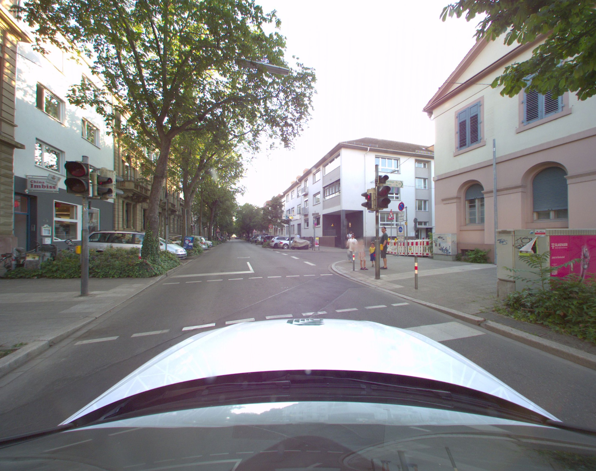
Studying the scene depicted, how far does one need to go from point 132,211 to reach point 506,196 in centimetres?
2700

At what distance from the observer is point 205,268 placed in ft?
34.3

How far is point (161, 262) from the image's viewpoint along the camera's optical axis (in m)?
9.15

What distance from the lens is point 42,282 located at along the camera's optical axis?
652 centimetres

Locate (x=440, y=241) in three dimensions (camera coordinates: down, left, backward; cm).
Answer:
(39, -736, -1189)

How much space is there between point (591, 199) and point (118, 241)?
64.1ft

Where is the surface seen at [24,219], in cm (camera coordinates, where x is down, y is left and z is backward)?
(-69, 1377, -1105)

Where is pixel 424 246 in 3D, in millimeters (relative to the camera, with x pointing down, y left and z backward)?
(792, -7748, -14121)

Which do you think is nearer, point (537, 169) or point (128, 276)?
point (128, 276)

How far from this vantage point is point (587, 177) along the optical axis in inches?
284

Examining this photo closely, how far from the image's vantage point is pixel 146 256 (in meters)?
8.95

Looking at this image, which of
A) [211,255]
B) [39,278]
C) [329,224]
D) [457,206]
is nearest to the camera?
[39,278]

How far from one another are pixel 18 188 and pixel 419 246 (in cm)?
2070

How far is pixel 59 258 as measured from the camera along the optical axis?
28.3 ft

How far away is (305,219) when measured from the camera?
116ft

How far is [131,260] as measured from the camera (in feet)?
26.3

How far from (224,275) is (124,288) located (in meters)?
2.98

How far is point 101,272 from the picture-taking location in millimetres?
7493

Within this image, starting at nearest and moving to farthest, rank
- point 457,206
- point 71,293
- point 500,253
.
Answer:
1. point 500,253
2. point 71,293
3. point 457,206

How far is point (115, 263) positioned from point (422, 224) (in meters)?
29.6

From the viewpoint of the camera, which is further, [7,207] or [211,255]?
[211,255]

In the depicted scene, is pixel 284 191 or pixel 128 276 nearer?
pixel 128 276

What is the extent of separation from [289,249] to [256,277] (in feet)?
48.0
